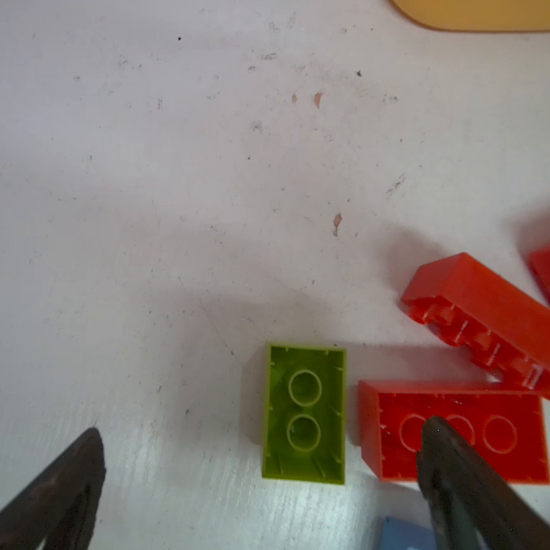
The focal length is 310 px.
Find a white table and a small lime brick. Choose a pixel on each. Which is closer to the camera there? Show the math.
White table: at (31, 192), depth ≈ 16.2 cm
Small lime brick: at (304, 412), depth ≈ 12.6 cm
Comparison: 12.6 < 16.2
Answer: small lime brick
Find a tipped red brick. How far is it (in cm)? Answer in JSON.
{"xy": [509, 325], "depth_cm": 11.8}
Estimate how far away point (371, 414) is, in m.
0.126
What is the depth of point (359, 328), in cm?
14.8
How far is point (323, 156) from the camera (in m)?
0.160
